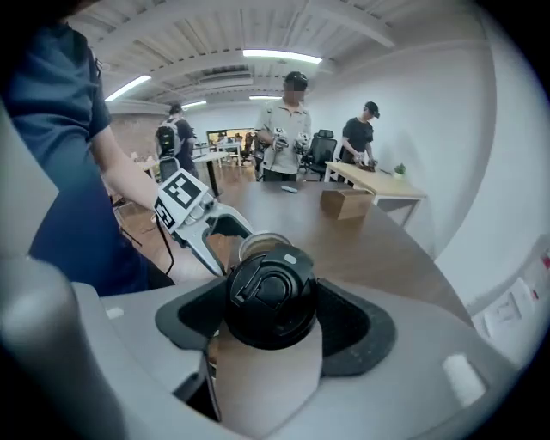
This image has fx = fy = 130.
[INFO] measured depth of the lid at (272, 296): 0.3 feet
[INFO] the spot at (377, 143) distance from lens: 4.9 feet
[INFO] the spot at (337, 128) depth estimate: 7.8 feet
[INFO] d(the lid at (272, 296), the spot at (337, 128)): 11.0 feet
